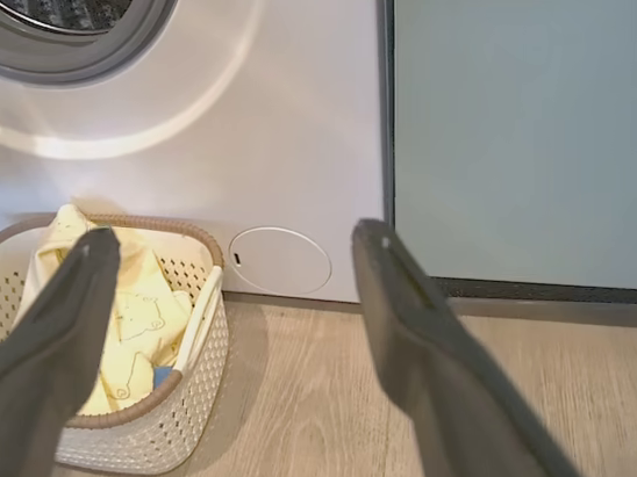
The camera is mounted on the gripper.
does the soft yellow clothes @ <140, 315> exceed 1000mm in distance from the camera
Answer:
nope
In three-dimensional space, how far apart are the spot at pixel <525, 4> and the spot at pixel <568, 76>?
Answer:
67mm
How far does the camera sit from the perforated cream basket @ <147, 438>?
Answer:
488mm
